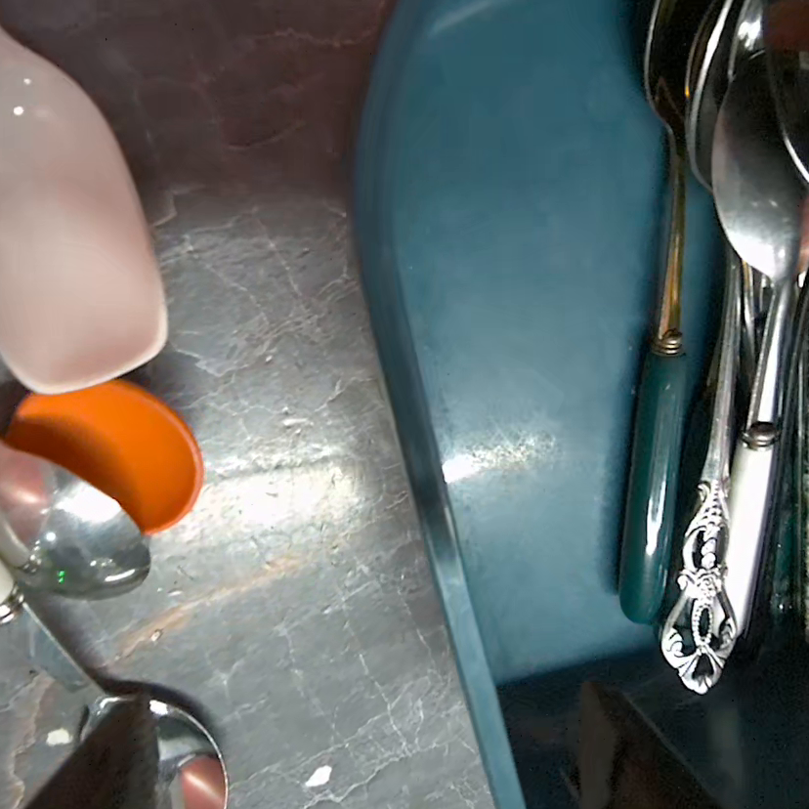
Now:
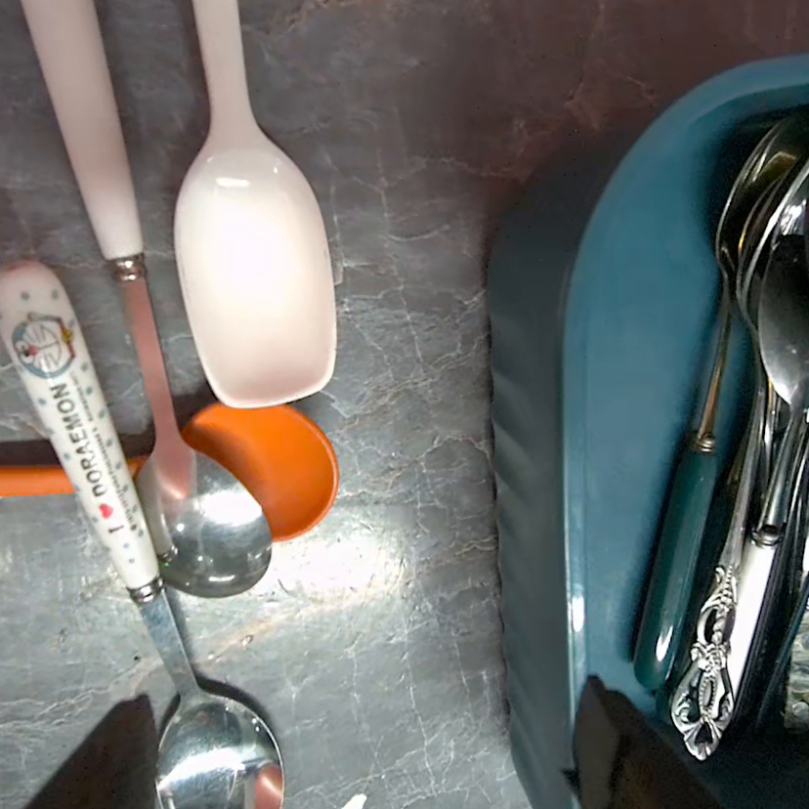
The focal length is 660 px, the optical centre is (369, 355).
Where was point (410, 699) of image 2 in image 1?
[362, 665]
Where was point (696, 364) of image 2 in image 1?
[649, 249]
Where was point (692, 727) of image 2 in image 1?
[687, 660]
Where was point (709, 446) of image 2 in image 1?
[675, 345]
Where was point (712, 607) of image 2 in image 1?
[699, 528]
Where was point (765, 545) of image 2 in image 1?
[760, 446]
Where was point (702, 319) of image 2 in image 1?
[649, 192]
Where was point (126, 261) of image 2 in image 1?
out of view
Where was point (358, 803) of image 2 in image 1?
[323, 775]
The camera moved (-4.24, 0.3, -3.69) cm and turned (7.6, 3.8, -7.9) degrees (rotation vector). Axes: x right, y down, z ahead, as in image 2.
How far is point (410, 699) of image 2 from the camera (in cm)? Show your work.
Same point in image 1: (362, 665)
Lens distortion: small, but non-square pixels can throw off triangulation
Estimated depth ≈ 22.2 cm
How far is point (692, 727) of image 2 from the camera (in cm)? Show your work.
Same point in image 1: (687, 660)
Lens distortion: small, but non-square pixels can throw off triangulation
Estimated depth ≈ 22.9 cm
